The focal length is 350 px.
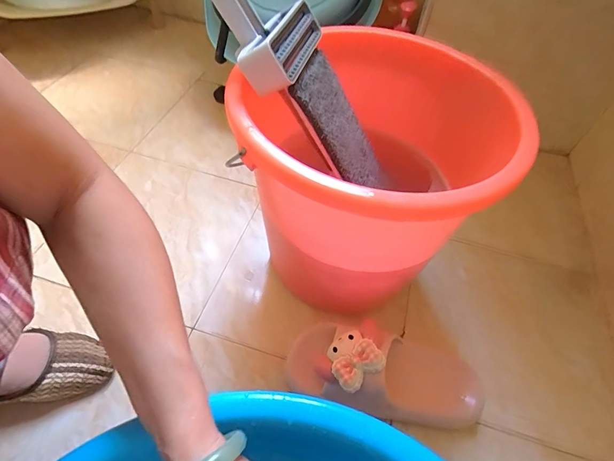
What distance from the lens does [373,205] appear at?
282mm

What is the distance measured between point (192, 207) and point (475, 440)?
22.52 inches

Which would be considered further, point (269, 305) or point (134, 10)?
point (134, 10)

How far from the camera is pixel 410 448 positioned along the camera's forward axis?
0.948ft

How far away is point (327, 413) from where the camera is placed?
0.304 m

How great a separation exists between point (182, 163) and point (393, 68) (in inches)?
17.91

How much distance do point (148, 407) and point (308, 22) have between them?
15.76 inches

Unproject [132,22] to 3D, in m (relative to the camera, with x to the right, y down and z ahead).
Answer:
(-0.495, -0.587, 0.994)

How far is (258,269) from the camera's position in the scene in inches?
22.89

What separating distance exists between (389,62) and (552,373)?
1.624ft

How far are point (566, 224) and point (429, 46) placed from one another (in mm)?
465

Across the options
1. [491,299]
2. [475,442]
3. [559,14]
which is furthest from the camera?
[559,14]

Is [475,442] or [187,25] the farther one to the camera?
[187,25]

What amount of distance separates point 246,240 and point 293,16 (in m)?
0.350

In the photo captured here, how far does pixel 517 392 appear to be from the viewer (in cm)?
48.7

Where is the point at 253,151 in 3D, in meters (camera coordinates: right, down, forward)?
(-0.048, -0.071, 0.314)

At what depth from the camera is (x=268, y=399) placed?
0.308 metres

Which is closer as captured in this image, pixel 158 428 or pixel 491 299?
pixel 158 428

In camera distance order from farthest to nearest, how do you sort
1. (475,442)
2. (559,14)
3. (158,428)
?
(559,14) → (475,442) → (158,428)

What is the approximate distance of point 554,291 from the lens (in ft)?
1.940

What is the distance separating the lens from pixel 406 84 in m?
0.517

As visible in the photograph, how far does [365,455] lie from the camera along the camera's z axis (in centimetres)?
29.2

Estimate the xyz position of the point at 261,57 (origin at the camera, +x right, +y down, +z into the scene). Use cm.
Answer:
(-4.2, -15.9, 32.3)
